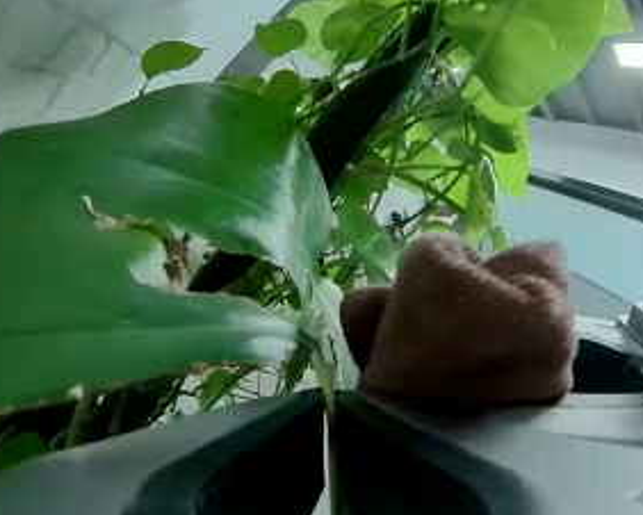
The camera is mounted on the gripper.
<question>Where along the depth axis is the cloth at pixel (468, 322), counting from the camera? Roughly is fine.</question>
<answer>8 cm.</answer>
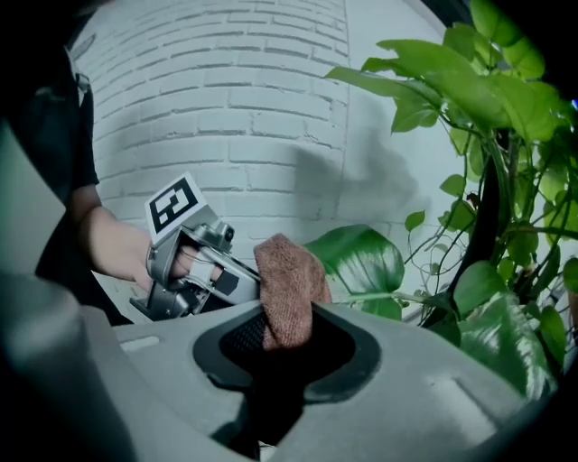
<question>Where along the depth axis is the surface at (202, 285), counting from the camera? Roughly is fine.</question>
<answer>11 cm.</answer>
